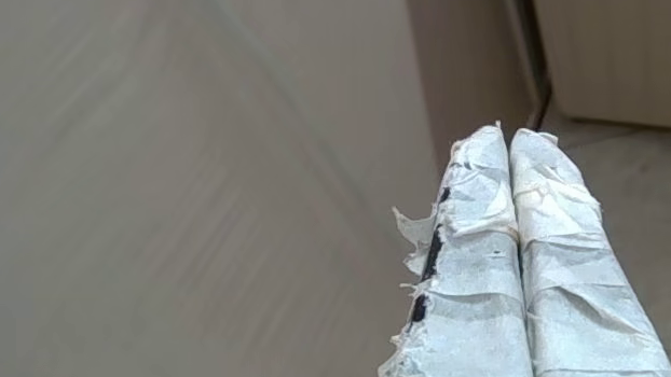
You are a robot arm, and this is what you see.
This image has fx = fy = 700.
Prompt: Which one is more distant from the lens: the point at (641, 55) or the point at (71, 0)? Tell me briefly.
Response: Farther: the point at (641, 55)

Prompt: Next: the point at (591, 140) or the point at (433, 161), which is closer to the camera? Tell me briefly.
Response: The closer one is the point at (433, 161).

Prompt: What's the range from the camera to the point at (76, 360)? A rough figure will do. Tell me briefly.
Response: Approximately 392 mm.

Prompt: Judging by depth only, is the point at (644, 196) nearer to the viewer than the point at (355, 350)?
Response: no

